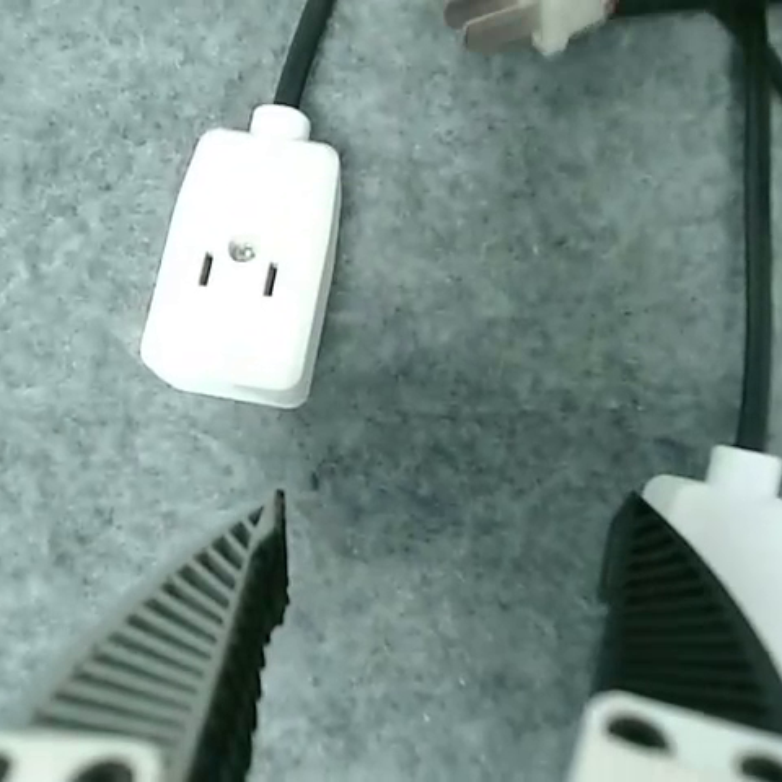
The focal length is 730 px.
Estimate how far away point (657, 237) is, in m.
0.152
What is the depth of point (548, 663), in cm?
14.8
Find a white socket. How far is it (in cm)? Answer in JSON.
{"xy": [243, 269], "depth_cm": 13.3}
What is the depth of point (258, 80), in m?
0.158
